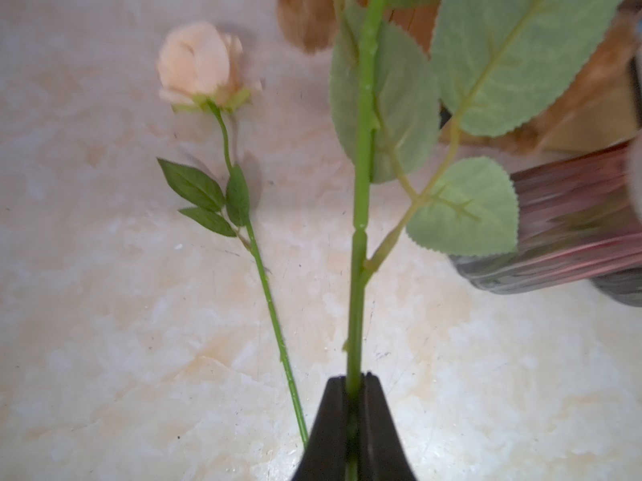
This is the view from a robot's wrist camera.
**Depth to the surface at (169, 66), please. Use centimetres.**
24.7 cm.

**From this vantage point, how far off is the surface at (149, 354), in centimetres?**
25.2 cm.

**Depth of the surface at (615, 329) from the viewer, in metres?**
0.263 m.

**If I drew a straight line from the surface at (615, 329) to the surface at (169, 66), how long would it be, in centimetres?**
50.9 cm.

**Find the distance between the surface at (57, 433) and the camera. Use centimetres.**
24.3 cm.

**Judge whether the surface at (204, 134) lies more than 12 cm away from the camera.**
Yes.

